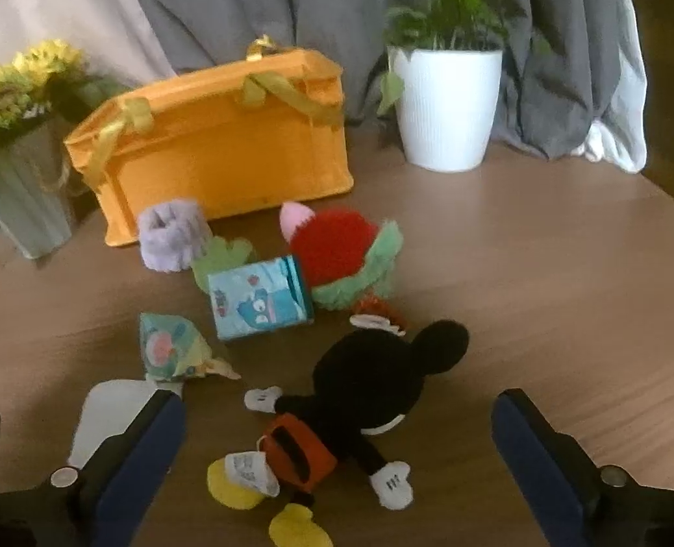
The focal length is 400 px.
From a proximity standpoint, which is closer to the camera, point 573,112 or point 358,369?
point 358,369

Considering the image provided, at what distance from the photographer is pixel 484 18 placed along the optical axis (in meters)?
0.347

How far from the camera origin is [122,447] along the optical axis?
0.073 meters

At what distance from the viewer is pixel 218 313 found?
0.904 ft

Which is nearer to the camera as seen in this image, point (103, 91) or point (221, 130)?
point (221, 130)

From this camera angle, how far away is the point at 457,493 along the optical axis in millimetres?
191

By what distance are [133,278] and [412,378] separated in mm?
295

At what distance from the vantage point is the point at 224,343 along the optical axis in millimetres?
291

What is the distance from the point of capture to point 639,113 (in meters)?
0.403

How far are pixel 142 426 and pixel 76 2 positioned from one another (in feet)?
1.833

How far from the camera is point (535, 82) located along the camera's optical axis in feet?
1.527

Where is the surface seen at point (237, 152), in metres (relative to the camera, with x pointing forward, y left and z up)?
(0.379, 0.100, 0.121)

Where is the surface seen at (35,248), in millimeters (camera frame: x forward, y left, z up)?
(414, 394, 33)

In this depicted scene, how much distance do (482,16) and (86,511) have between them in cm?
47.5

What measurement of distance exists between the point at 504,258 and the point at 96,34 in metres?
0.567

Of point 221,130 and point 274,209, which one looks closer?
point 221,130

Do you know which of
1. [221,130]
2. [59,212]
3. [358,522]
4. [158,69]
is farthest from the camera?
[158,69]

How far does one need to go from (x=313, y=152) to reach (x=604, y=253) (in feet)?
1.021

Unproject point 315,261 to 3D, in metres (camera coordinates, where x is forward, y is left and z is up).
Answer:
(0.292, 0.016, 0.009)

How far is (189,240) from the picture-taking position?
349 millimetres

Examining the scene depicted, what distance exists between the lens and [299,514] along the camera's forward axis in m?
0.176

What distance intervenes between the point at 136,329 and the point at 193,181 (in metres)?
0.165

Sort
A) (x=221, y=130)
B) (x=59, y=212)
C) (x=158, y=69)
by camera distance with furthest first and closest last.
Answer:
(x=158, y=69) > (x=59, y=212) > (x=221, y=130)
